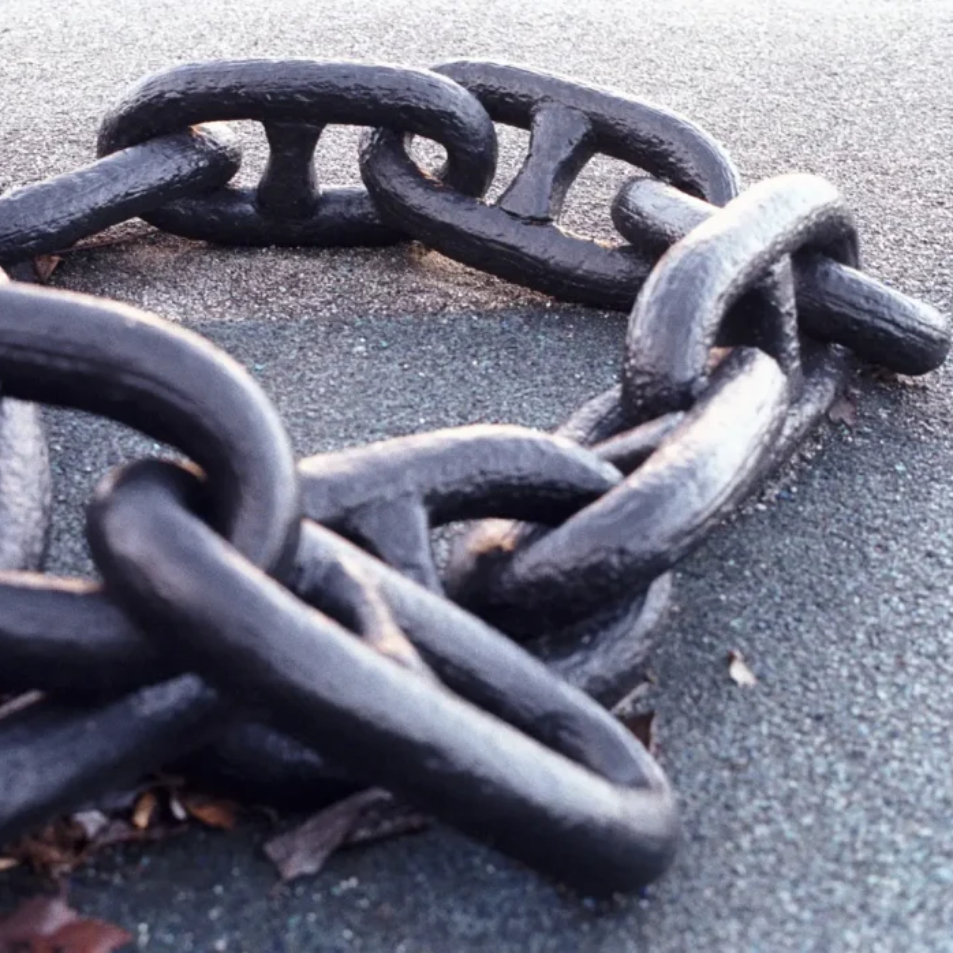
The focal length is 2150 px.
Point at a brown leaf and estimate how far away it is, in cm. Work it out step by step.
Location: (320, 834)
Edges: (277, 869), (381, 789)
Apparent size = sqrt((381 - 277)**2 + (869 - 789)**2) = 131 px
Real size ~ 7.0 cm
Distance = focal length * real size / apparent size = 2150 * 7.0 / 131 = 114.9 cm
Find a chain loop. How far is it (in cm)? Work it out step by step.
Location: (296, 141)
Edges: (98, 144), (494, 141)
Apparent size = sqrt((494 - 98)**2 + (144 - 141)**2) = 396 px
Real size ~ 29.9 cm
Distance = focal length * real size / apparent size = 2150 * 29.9 / 396 = 162.3 cm
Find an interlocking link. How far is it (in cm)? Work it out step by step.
Location: (385, 706)
Edges: (92, 530), (666, 860)
Apparent size = sqrt((666 - 92)**2 + (860 - 530)**2) = 662 px
Real size ~ 30.8 cm
Distance = focal length * real size / apparent size = 2150 * 30.8 / 662 = 100.0 cm
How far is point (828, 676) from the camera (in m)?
1.280
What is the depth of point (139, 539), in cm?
99.2
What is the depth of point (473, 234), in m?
1.627
